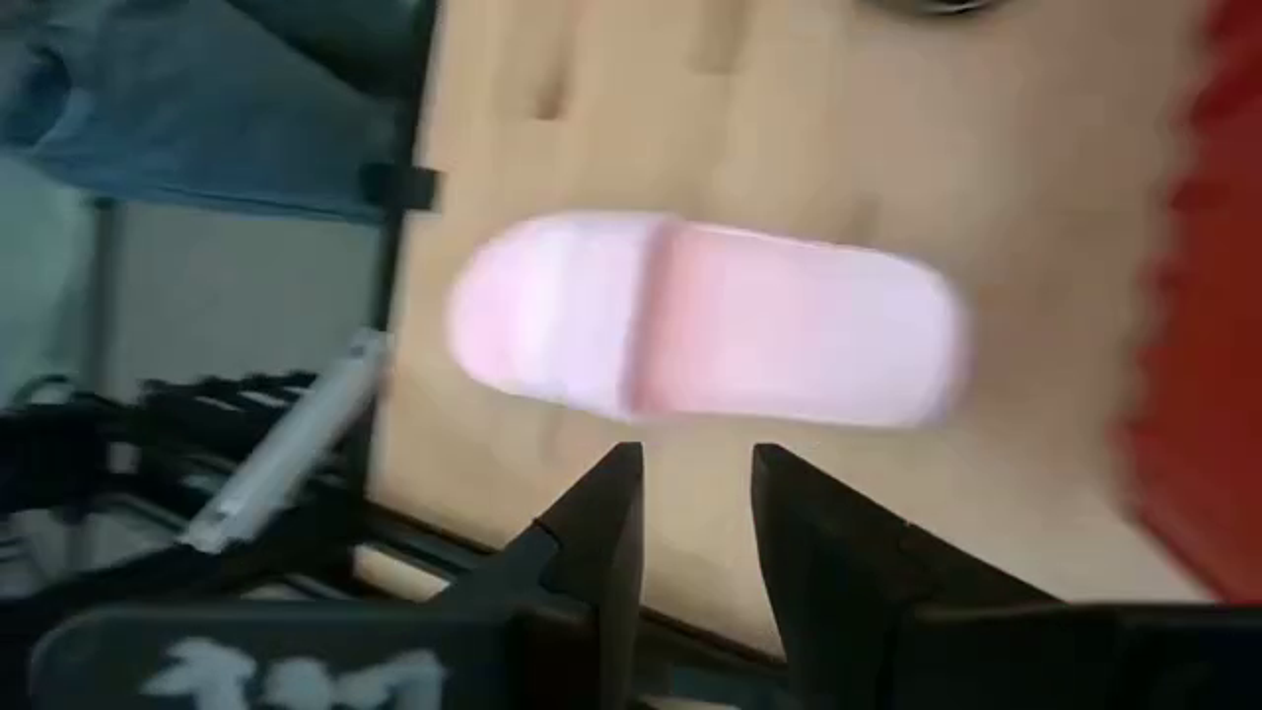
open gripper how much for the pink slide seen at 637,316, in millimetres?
It's about 91 millimetres across.
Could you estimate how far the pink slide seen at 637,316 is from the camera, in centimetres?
Approximately 28.0 centimetres.
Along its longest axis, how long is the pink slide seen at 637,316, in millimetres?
255 millimetres or so.
